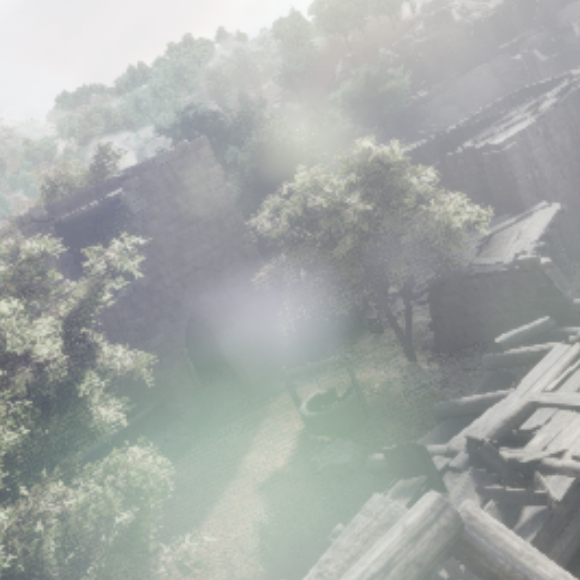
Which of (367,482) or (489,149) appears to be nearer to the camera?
(367,482)

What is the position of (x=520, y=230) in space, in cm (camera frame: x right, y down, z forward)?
(888, -241, 2675)

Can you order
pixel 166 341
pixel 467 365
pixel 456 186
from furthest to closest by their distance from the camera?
1. pixel 456 186
2. pixel 166 341
3. pixel 467 365

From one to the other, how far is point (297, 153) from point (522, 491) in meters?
31.1

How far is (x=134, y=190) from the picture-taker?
24957mm

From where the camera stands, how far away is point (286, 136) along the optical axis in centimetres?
3972

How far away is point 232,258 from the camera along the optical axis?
27.5 m

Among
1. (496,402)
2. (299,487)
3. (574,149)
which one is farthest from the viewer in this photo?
(574,149)

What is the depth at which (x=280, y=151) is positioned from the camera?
4065 cm

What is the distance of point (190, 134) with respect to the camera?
51.6 meters

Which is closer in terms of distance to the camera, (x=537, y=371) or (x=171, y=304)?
(x=537, y=371)

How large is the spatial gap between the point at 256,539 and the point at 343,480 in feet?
8.71

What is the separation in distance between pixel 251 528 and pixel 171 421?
9.06 m

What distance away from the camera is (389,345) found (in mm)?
28504

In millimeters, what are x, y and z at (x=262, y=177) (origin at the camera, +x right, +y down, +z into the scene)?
(-1623, -6849, 41227)

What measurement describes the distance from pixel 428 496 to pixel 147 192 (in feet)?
68.4

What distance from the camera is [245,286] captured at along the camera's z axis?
27.7 m

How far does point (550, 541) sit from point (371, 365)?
1534cm

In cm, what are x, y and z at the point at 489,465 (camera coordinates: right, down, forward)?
(325, 279, 1171)

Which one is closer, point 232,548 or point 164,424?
point 232,548

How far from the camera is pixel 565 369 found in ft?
48.7

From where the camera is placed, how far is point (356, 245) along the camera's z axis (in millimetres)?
20428

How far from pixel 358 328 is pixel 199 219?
10.3m
